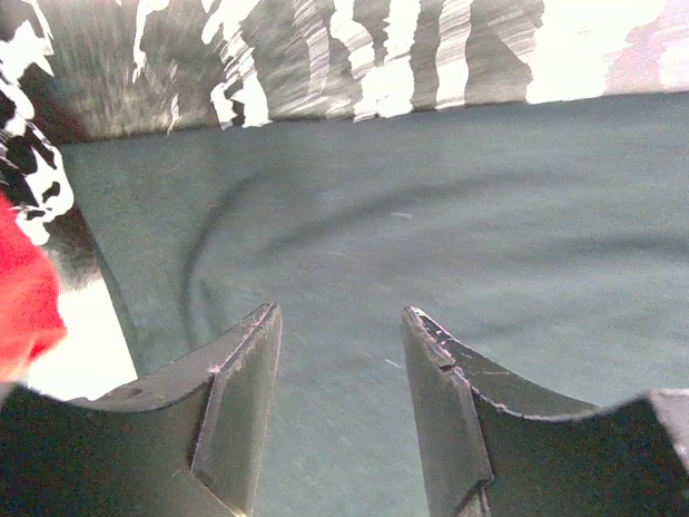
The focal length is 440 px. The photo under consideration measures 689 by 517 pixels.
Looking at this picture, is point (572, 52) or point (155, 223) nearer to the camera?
point (155, 223)

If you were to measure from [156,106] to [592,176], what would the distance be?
0.763 ft

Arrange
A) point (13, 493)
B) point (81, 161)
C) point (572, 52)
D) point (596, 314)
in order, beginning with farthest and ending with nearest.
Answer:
point (596, 314), point (572, 52), point (81, 161), point (13, 493)

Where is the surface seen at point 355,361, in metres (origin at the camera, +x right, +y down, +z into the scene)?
(0.006, 0.059, 0.249)

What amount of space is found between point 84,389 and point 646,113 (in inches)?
13.27

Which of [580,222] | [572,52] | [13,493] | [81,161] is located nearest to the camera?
[13,493]

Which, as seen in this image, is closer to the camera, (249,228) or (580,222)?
(249,228)

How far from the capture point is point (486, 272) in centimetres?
25.1

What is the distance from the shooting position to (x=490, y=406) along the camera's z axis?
0.07m

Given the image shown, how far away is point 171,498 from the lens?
6.4cm

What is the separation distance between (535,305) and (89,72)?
263mm

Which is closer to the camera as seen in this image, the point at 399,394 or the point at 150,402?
the point at 150,402

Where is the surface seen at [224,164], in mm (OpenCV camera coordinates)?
(-55, -43, 198)

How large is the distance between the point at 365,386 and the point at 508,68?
189mm

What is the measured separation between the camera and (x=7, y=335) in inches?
5.38

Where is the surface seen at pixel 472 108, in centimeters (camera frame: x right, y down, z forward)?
(6.4, -7.5, 21.7)

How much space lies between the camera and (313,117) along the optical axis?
0.20 meters

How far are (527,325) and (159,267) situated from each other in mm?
216

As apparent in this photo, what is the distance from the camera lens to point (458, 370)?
8.8 cm

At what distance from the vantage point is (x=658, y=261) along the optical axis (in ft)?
0.92

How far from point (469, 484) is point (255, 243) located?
163mm

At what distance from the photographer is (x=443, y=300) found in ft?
0.82

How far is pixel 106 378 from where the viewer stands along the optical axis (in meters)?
0.22
